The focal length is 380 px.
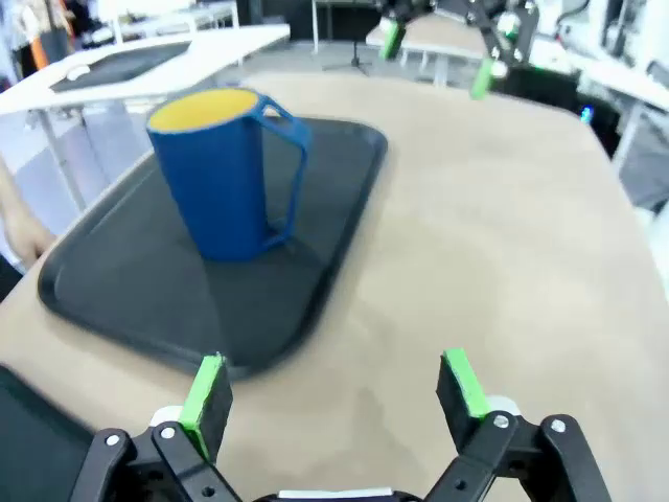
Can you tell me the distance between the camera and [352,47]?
3.935m

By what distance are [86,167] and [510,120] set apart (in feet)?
8.548

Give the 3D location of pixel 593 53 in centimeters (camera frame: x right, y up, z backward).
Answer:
(142.5, 111.9, -150.1)

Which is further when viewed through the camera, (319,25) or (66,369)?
(319,25)

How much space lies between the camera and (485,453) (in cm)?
7.8

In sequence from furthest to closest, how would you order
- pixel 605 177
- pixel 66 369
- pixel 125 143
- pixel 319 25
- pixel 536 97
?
pixel 319 25 > pixel 125 143 > pixel 536 97 > pixel 605 177 > pixel 66 369

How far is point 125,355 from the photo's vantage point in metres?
0.230

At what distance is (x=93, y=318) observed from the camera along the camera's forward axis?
9.78 inches

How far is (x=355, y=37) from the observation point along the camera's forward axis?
3784 mm

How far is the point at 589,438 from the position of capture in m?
0.176

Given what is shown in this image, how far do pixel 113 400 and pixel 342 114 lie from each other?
0.428 meters

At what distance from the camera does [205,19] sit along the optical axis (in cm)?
298.3

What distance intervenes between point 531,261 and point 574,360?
0.094 meters

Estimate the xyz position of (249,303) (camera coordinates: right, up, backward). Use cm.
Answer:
(-5.9, -3.2, -25.8)

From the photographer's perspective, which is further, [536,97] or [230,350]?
[536,97]

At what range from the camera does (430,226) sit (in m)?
0.316

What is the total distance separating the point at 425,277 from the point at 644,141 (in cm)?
381.1
